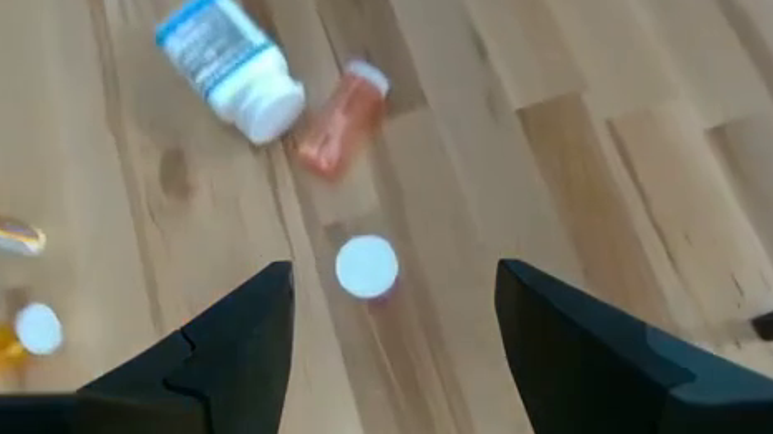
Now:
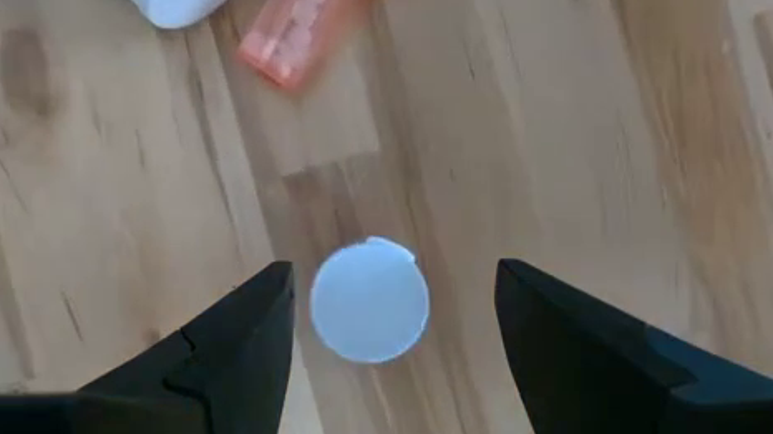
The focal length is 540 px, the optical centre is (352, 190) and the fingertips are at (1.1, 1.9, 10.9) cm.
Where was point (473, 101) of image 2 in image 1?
[437, 178]
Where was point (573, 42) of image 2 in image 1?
[495, 140]
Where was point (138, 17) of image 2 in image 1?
[242, 139]
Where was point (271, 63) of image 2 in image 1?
[317, 160]
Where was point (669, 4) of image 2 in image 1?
[553, 116]
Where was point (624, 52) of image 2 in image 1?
[527, 144]
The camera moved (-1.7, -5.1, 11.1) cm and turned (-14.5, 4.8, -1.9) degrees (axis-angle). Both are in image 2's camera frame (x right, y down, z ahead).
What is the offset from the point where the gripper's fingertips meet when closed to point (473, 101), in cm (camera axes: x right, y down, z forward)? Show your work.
Same point in image 1: (437, 178)
Lens distortion: small
With the camera's turn undone = (437, 178) rotated by (14.5, -4.8, 1.9) degrees = (396, 40)
Parallax in x = 396 - 473 = -77 px
Pixels from centre = 396 - 352 = 44 px
Depth = (focal length · move right - pixels from centre · move ahead) / parallax = (540 · (-1.7) - 44 · 11.1) / (-77) = (-918 - 488.4) / (-77) = -1406.4 / (-77) = 18.3 cm
Right of the camera = (x - centre x) · depth / focal length = (473 - 352) · 18.3 / 540 = 4.1 cm
Down from the camera = (y - centre y) · depth / focal length = (101 - 190) · 18.3 / 540 = -3.0 cm
Offset = (right, down, depth) - fingertips = (4.1, -3.0, 18.3) - (1.1, 1.9, 10.9) = (3.0, -4.9, 7.4) cm
Between the fingers? no
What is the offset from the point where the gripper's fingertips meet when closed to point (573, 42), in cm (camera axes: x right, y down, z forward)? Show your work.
Same point in image 1: (495, 140)
Lens distortion: small
With the camera's turn undone = (495, 140) rotated by (14.5, -4.8, 1.9) degrees = (458, 2)
Parallax in x = 458 - 573 = -115 px
Pixels from centre = 458 - 352 = 106 px
Depth = (focal length · move right - pixels from centre · move ahead) / parallax = (540 · (-1.7) - 106 · 11.1) / (-115) = (-918 - 1176.6) / (-115) = -2094.6 / (-115) = 18.2 cm
Right of the camera = (x - centre x) · depth / focal length = (573 - 352) · 18.2 / 540 = 7.4 cm
Down from the camera = (y - centre y) · depth / focal length = (42 - 190) · 18.2 / 540 = -5.0 cm
Offset = (right, down, depth) - fingertips = (7.4, -5.0, 18.2) - (1.1, 1.9, 10.9) = (6.3, -6.9, 7.3) cm
Between the fingers? no
